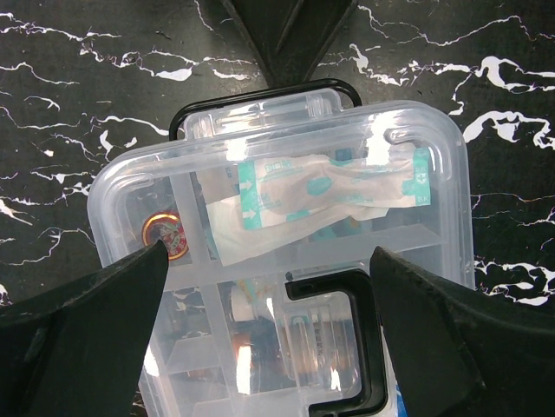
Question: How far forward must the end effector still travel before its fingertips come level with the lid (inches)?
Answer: The lid: 1.1 inches.

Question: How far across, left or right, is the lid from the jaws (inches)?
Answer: Best guess: 0.2 inches right.

